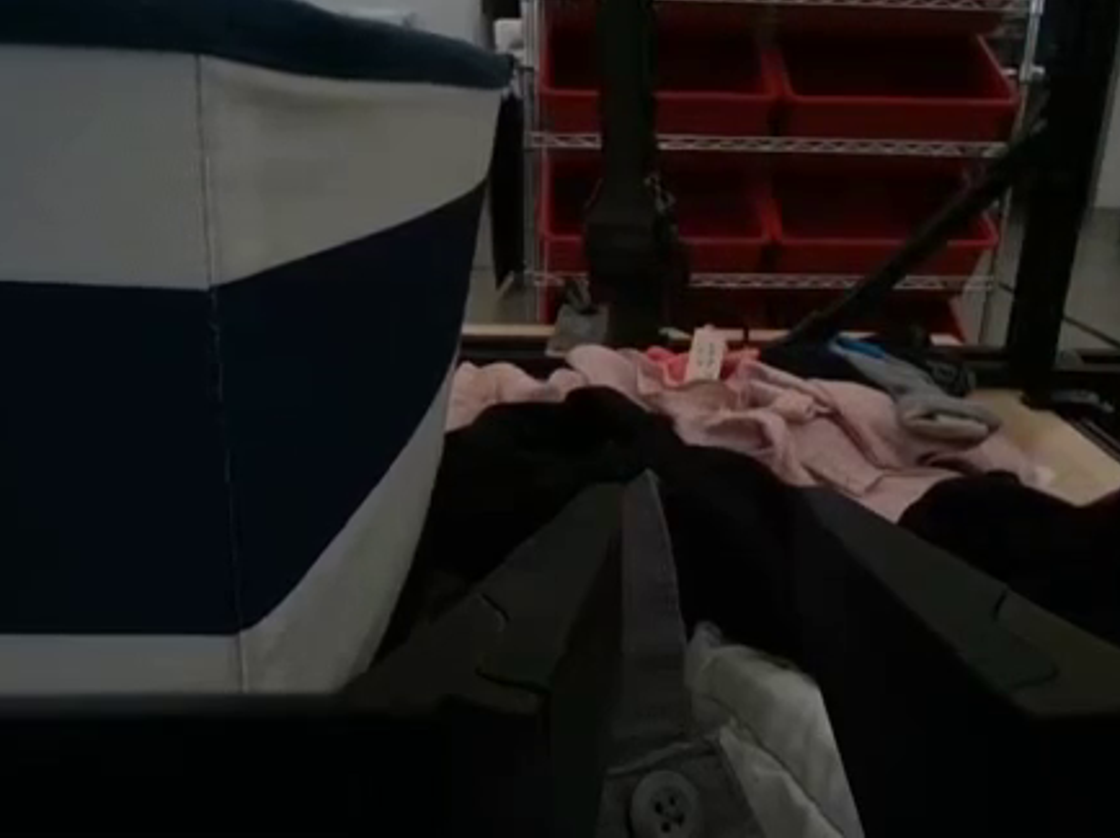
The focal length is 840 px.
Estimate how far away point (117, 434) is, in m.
0.130
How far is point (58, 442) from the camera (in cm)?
13.0
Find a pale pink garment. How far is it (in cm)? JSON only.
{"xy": [819, 426], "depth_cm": 51.3}
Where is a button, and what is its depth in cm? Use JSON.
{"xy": [664, 800], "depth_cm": 18.2}
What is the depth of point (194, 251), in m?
0.121
